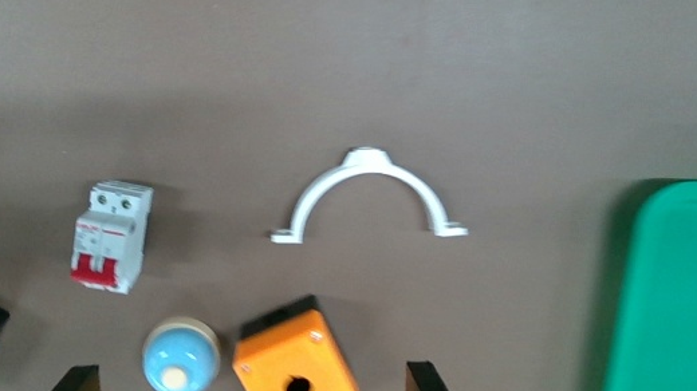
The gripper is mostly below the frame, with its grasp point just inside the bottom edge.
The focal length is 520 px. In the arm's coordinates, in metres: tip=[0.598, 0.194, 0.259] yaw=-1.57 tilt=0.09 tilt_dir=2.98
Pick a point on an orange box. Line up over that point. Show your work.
Orange box: pixel (294, 375)
Spot straight below the gripper: (275, 193)
Error right in the image ≈ 0.014 m
Error up in the image ≈ -0.127 m
Image right, in the arm's axes = (cos(yaw), sin(yaw)) = (cos(-1.57), sin(-1.57)) = (0.001, -1.000)
Image up, in the arm's axes = (-sin(yaw), cos(yaw)) = (1.000, 0.001)
Move = error right × image right + error up × image up = 0.014 × (0.001, -1.000) + (-0.127) × (1.000, 0.001) = (-0.127, -0.014) m
New position = tip + move = (0.598, 0.194) + (-0.127, -0.014) = (0.471, 0.180) m
Length of the move = √((-0.127)² + (-0.014)²) = 0.128 m
Lined up before moving (within 0.02 m)? 0.128 ≥ 0.02, so no
